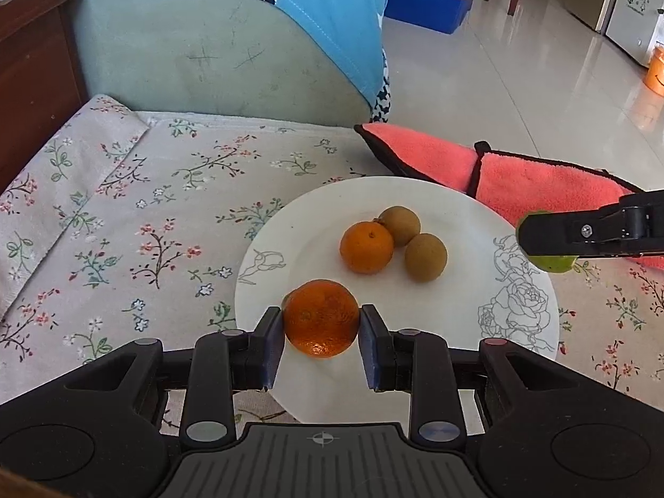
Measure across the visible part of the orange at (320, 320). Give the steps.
True span ≈ 3.0 cm
Opposite edges: (319, 279), (322, 357)
Apparent span = sqrt((322 - 319)^2 + (357 - 279)^2) = 78 px
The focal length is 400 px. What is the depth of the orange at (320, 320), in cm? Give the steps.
Depth = focal length * true span / apparent span = 400 * 3.0 / 78 = 15.4 cm
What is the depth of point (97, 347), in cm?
20.5
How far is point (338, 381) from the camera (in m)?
0.201
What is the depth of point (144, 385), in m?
0.074
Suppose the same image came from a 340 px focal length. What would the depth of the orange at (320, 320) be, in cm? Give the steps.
Depth = focal length * true span / apparent span = 340 * 3.0 / 78 = 13.1 cm
